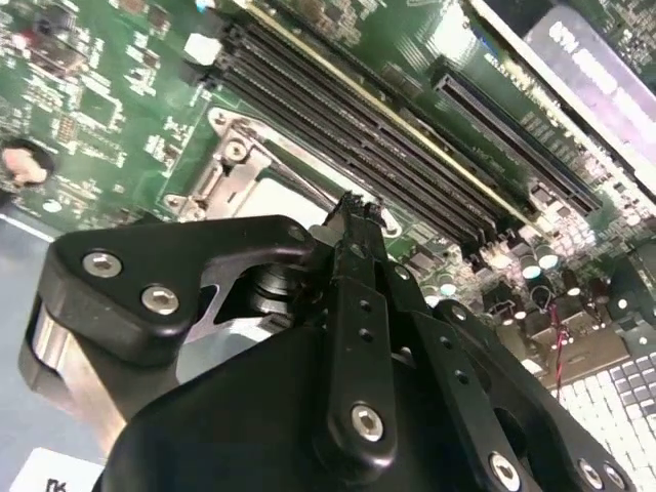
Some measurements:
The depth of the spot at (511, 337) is 0.225 metres.
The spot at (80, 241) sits 0.072 metres from the camera.
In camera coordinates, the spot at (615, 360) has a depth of 0.192 metres.
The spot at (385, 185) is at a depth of 0.177 metres.
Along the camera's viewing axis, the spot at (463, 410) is 0.072 metres out.
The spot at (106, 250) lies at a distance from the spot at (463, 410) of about 0.071 metres.
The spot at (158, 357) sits 0.069 metres from the camera.
